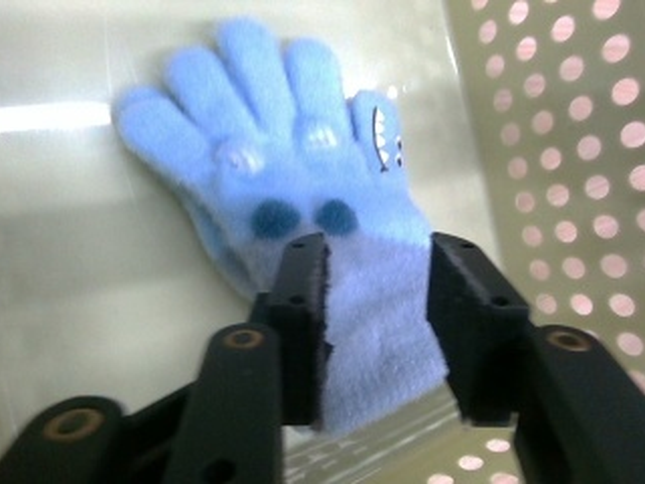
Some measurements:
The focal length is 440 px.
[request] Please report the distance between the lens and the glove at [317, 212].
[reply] I'd estimate 0.135 m.
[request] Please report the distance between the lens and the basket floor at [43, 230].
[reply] I'd estimate 0.129 m.
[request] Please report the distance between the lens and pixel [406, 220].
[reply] I'd estimate 0.152 m.
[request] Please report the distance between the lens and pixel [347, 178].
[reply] I'd estimate 0.145 m.
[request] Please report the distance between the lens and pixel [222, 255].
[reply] I'd estimate 0.129 m.
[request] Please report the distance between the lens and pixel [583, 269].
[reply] I'd estimate 0.169 m.
